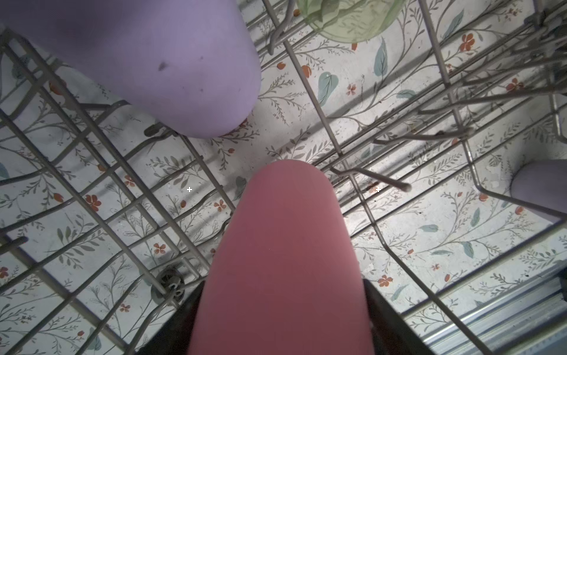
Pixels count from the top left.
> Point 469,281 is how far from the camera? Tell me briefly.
Relative to the camera, point 469,281 sits at a depth of 263 mm.
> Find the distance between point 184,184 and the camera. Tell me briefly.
The estimated depth of point 184,184 from the camera is 203 mm.
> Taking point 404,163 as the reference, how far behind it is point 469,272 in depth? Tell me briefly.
Compared with point 404,163, point 469,272 is farther from the lens by 42 mm.
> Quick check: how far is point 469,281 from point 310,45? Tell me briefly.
Point 469,281 and point 310,45 sit about 339 mm from each other.
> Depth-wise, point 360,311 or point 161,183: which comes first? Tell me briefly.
Between point 360,311 and point 161,183, the one more in the foreground is point 360,311.
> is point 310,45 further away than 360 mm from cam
No
